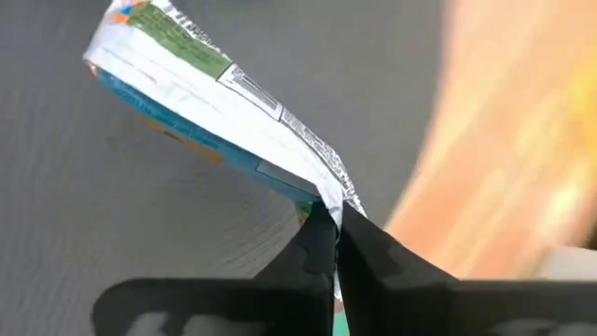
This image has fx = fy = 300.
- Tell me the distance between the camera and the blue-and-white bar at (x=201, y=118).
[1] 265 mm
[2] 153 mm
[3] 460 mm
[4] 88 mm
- [4] 88 mm
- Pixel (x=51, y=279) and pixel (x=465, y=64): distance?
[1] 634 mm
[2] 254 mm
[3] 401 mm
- [2] 254 mm
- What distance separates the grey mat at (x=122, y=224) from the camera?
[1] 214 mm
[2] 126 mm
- [2] 126 mm
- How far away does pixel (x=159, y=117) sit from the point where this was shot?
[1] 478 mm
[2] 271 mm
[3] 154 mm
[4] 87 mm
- [4] 87 mm
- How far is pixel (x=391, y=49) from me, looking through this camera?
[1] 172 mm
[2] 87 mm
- [1] 172 mm
